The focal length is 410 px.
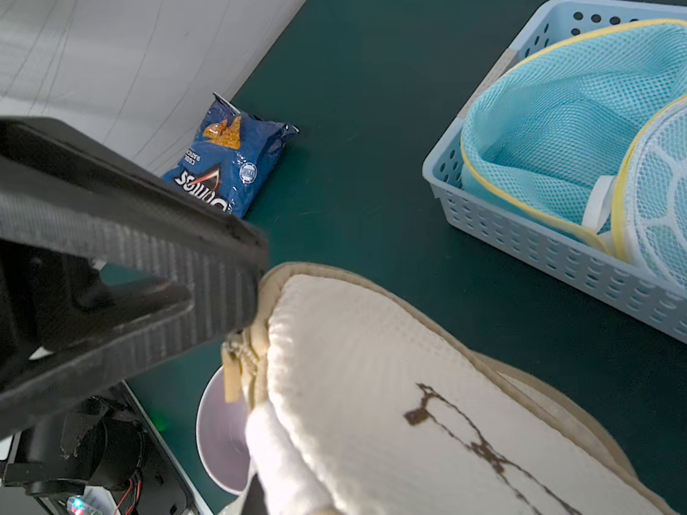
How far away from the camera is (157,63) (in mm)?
582

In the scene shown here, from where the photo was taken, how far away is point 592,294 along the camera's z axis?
380 millimetres

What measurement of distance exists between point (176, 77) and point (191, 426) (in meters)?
0.479

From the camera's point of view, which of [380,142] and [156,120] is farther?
[156,120]

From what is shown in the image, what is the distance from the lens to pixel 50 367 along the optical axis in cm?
8.5

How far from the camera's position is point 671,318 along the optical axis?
1.105ft

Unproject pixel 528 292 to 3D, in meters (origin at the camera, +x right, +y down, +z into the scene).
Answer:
(0.162, 0.030, 0.404)

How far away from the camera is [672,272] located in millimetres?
321

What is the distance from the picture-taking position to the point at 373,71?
59.9 cm

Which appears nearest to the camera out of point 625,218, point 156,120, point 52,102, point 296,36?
point 625,218

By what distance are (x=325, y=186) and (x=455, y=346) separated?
15.84 inches

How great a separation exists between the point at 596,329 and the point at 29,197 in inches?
15.97

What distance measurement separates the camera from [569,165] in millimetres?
414

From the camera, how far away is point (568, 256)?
356 mm

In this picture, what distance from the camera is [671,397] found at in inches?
13.39

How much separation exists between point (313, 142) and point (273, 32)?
26.8cm

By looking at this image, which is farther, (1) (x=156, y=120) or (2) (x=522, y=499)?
(1) (x=156, y=120)

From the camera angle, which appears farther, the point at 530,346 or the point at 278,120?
the point at 278,120

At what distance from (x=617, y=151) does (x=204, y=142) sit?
46.0cm

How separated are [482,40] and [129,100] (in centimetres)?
48.8

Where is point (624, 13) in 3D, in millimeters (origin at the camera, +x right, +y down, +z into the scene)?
(244, -202, 414)

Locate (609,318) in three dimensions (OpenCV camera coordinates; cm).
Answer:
(21.1, 4.7, 37.5)

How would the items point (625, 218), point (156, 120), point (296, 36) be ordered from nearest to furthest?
point (625, 218), point (156, 120), point (296, 36)
